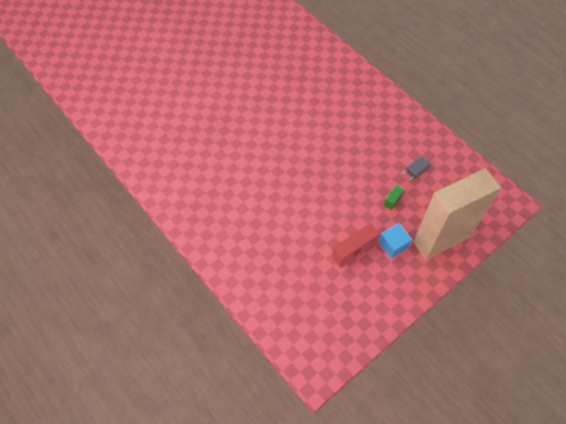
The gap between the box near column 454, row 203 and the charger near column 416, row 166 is 4.9 in.
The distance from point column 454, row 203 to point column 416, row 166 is 10.5 in.
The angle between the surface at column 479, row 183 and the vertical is 90°.
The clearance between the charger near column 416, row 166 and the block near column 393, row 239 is 5.0 in.
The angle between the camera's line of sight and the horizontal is 61°.
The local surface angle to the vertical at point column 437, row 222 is 0°.
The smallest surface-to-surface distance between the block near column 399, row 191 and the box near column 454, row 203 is 3.3 in.
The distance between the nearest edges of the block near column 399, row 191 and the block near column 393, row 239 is 2.0 in.
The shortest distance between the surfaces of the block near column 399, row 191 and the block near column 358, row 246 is 2.9 in.
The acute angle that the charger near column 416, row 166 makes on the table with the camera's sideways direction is 40°.
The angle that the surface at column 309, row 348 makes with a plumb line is 90°.
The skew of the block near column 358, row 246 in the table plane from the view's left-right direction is 34°.
